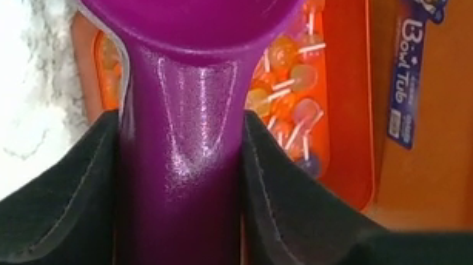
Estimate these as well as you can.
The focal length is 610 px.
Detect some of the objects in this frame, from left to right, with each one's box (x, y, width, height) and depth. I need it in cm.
orange lollipop: [245, 86, 26, 36]; 43.0 cm
orange lollipop: [268, 35, 31, 36]; 43.0 cm
orange lollipop: [297, 31, 28, 29]; 44.3 cm

